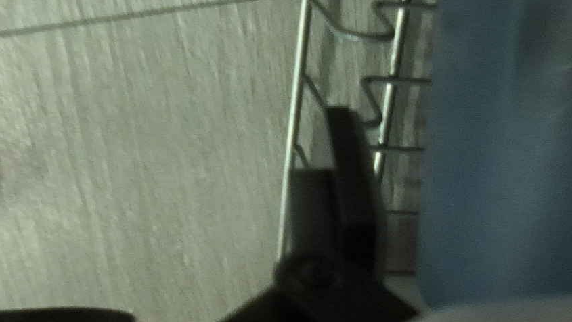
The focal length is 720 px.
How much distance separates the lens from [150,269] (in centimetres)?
29.5

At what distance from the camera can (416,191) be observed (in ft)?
0.942

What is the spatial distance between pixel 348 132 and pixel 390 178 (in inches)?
5.93

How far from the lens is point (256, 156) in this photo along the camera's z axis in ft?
0.908

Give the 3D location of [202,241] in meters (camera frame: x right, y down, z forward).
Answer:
(-0.033, 0.032, 0.291)

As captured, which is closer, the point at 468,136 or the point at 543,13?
the point at 543,13

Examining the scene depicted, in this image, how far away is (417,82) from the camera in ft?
0.865

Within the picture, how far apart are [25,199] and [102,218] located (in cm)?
3.0

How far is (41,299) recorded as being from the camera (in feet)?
0.973

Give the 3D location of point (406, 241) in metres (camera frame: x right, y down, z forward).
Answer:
(0.048, 0.032, 0.297)

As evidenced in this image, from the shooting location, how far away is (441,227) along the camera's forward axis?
0.220 meters

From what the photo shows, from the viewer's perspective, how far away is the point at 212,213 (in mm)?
286

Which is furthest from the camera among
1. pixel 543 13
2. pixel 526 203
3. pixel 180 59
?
pixel 180 59

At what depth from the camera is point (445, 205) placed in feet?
0.706

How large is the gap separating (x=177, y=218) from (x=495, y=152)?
0.136 meters

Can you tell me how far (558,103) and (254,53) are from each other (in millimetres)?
114

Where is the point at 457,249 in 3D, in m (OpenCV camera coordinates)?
(0.050, 0.026, 0.217)

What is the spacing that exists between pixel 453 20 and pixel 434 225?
0.213 feet

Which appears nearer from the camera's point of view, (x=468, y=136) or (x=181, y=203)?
(x=468, y=136)

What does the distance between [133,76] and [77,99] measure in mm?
22

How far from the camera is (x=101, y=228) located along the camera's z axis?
0.285 metres

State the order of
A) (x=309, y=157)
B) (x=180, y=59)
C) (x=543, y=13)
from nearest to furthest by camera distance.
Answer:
1. (x=543, y=13)
2. (x=180, y=59)
3. (x=309, y=157)

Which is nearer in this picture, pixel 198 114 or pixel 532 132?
pixel 532 132
